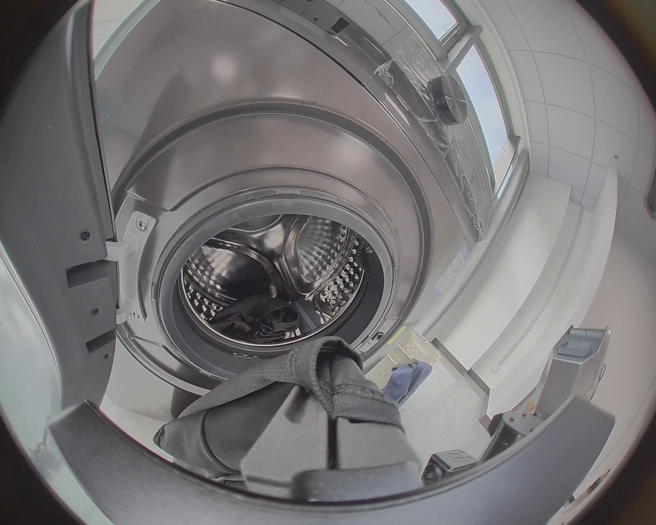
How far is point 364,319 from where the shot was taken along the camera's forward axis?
30.6 centimetres

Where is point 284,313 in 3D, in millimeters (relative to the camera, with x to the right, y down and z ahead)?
(-95, 114, 375)

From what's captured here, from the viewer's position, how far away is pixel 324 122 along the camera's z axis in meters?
0.124

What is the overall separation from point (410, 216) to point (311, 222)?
0.313 metres

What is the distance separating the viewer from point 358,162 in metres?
0.155

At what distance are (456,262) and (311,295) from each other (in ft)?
1.453

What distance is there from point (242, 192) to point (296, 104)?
0.082 m

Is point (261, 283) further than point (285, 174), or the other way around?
point (261, 283)

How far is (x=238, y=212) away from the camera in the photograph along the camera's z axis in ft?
0.437

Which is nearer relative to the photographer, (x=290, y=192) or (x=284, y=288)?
(x=290, y=192)

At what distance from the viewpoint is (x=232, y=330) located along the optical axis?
0.305 m

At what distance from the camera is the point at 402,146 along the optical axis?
15.0 centimetres

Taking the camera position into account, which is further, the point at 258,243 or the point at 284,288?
the point at 284,288

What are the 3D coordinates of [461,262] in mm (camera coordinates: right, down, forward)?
(285, 2, 323)

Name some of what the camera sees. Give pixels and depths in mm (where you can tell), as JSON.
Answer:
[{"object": "steel drum", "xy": [273, 280], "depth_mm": 517}, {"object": "white tiled wall", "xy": [582, 136]}]

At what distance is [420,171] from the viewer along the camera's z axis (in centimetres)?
17.2

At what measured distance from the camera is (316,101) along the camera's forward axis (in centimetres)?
10.9

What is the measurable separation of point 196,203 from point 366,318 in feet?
0.953
